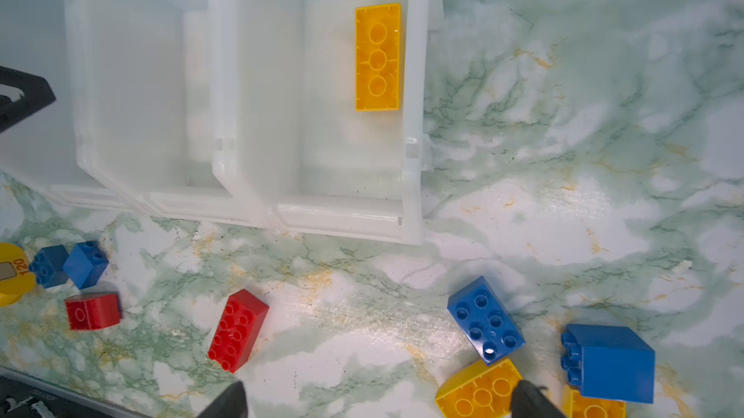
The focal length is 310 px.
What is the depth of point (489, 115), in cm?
22.2
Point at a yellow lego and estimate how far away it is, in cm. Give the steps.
Position in the image: (475, 394)
Opposite edges: (445, 416), (518, 371)
Size in pixels = √((518 − 445)² + (416 − 371)²) = 86 px
Real size ≈ 6.2 cm
Depth = focal length × real size / size in pixels = 310 × 6.2 / 86 = 22.3 cm
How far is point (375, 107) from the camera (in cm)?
21.8
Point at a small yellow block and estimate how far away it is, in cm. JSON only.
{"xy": [596, 415], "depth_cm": 20.5}
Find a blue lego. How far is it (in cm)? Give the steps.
Position in the image: (87, 262)
Opposite edges: (69, 277), (101, 251)
Size in pixels = √((101 − 69)² + (277 − 251)²) = 41 px
Real size ≈ 4.4 cm
Depth = focal length × real size / size in pixels = 310 × 4.4 / 41 = 33.3 cm
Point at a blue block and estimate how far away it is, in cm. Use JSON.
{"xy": [608, 361], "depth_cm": 19.0}
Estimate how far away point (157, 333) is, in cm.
33.5
